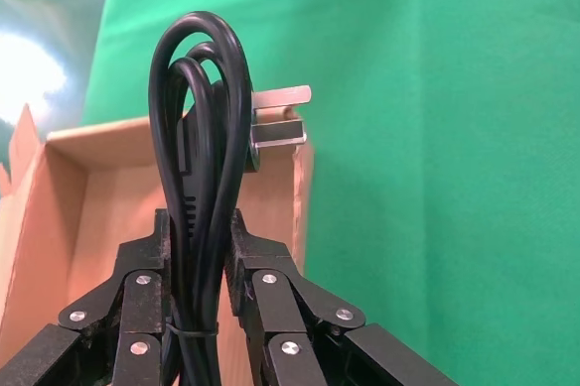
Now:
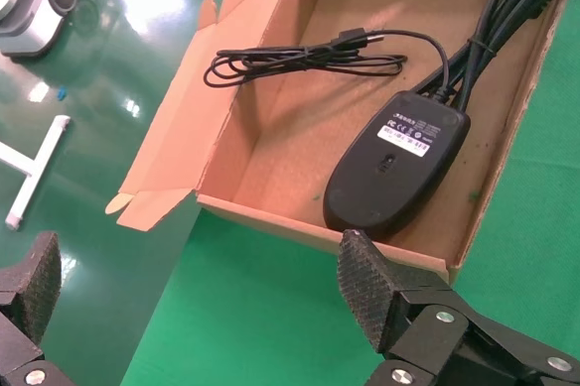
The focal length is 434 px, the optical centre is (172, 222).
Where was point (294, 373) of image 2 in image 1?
out of view
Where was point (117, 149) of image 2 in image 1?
hidden
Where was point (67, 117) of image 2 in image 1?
out of view
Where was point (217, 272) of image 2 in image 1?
out of view
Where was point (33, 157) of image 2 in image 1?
out of view
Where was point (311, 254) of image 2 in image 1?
out of view
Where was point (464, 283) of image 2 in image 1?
out of view
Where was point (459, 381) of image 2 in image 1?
on the gripper
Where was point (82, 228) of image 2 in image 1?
out of view
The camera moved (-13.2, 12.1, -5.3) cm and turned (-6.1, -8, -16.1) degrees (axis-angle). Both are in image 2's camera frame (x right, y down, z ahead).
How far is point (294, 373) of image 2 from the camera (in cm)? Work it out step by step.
Same point in image 1: out of view, so can't triangulate
Estimated depth ≈ 30.8 cm
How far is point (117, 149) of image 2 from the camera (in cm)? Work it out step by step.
Same point in image 1: hidden, so can't triangulate
Estimated depth ≈ 161.7 cm
